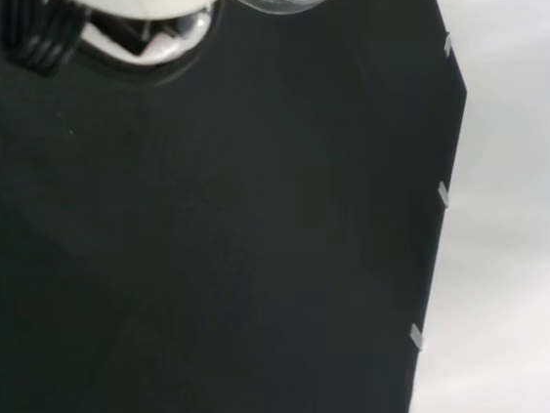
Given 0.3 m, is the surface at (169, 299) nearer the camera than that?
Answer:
no
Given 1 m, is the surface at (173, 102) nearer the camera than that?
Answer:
yes
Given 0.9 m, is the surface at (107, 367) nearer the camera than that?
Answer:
yes
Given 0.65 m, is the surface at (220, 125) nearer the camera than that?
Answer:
yes
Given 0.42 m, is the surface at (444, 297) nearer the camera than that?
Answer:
no
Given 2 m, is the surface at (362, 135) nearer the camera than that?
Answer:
yes
